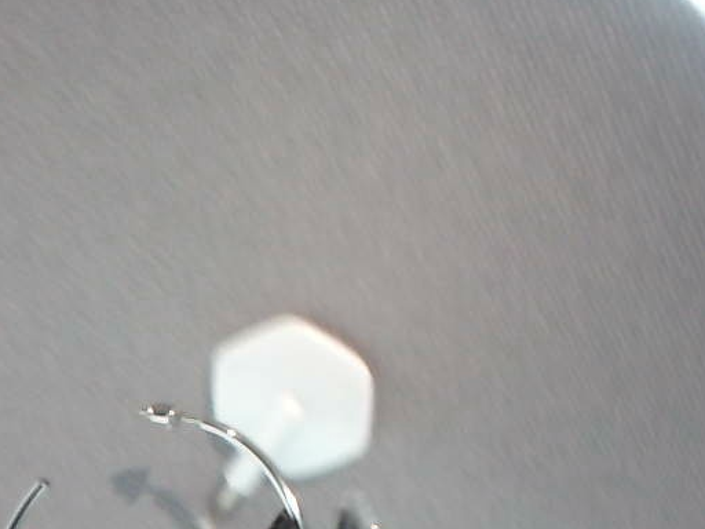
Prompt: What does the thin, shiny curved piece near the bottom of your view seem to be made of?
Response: Shiny metal

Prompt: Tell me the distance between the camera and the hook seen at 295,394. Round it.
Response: 5 in

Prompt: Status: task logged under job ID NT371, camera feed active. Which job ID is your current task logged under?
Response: The task is logged under job ID NT371.

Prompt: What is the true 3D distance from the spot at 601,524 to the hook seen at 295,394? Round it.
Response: 3 in

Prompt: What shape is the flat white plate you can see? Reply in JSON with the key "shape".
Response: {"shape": "hexagon"}

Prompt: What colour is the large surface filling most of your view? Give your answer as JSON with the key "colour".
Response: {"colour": "grey"}

